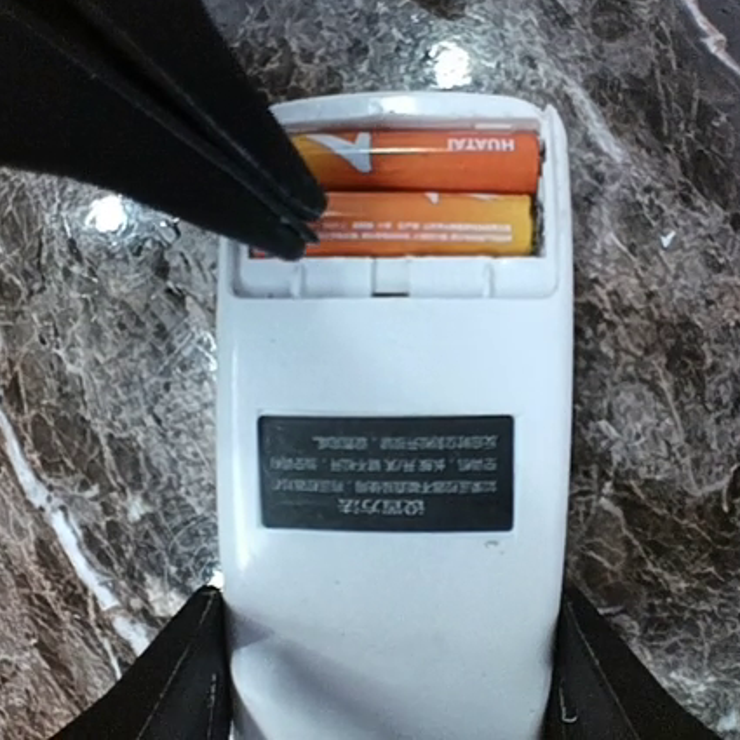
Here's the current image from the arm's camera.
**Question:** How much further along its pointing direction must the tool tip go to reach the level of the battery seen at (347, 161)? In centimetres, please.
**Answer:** 2.9 centimetres

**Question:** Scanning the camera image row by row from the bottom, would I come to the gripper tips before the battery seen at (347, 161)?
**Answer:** yes

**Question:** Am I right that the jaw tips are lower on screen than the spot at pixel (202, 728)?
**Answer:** no

